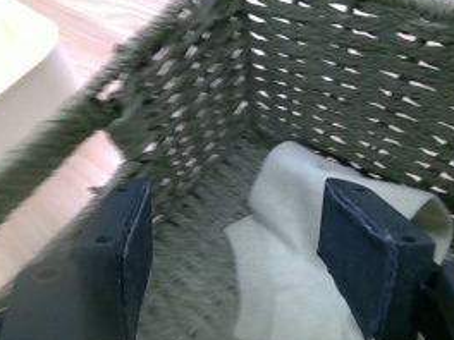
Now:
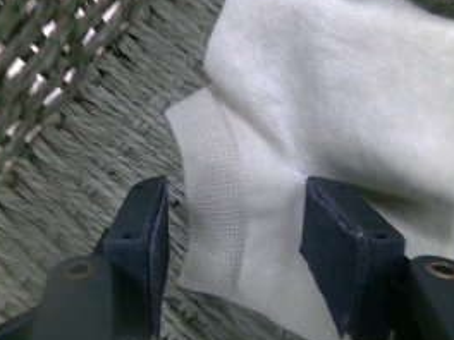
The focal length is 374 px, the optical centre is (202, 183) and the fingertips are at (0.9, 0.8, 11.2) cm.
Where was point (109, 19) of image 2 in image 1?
[192, 175]
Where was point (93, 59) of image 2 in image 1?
[181, 197]
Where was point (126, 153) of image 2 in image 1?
[197, 255]
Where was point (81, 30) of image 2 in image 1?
[178, 182]
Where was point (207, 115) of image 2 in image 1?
[250, 231]
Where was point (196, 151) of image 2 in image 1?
[243, 251]
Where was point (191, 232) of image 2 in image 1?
[240, 304]
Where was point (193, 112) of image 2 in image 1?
[242, 229]
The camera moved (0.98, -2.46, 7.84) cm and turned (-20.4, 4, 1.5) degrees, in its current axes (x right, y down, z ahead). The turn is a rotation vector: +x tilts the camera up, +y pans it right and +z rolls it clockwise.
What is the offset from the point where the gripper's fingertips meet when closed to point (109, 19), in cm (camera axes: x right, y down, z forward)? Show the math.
In image 1: (192, 175)
Lens distortion: small
Corrected for the turn = (192, 175) rotated by (20.4, -4, -1.5) degrees = (162, 35)
Disparity in x = 162 - 109 = 53 px
Pixels from centre = 162 - 202 = -40 px
Depth = (focal length × move right - pixels from centre × move ahead) / disparity = (374 × 0.98 - (-40) × 7.84) / 53 = (366.52 - (-313.6)) / 53 = 680.12 / 53 = 12.8 cm
Right of the camera = (x - centre x) × depth / focal length = (109 - 202) × 12.8 / 374 = -3.2 cm
Down from the camera = (y - centre y) × depth / focal length = (19 - 183) × 12.8 / 374 = -5.6 cm
Offset = (right, down, depth) - fingertips = (-3.2, -5.6, 12.8) - (0.9, 0.8, 11.2) = (-4.1, -6.4, 1.6) cm
Between the fingers? no
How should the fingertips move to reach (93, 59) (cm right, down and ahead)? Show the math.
In image 1: (181, 197)
Lens distortion: small
Corrected for the turn = (181, 197) rotated by (20.4, -4, -1.5) degrees = (151, 60)
Disparity in x = 151 - 93 = 58 px
Pixels from centre = 151 - 202 = -51 px
Depth = (focal length × move right - pixels from centre × move ahead) / disparity = (374 × 0.98 - (-51) × 7.84) / 58 = (366.52 - (-399.84)) / 58 = 766.36 / 58 = 13.2 cm
Right of the camera = (x - centre x) × depth / focal length = (93 - 202) × 13.2 / 374 = -3.8 cm
Down from the camera = (y - centre y) × depth / focal length = (59 - 183) × 13.2 / 374 = -4.4 cm
Offset = (right, down, depth) - fingertips = (-3.8, -4.4, 13.2) - (0.9, 0.8, 11.2) = (-4.7, -5.2, 2.0) cm
Between the fingers? no
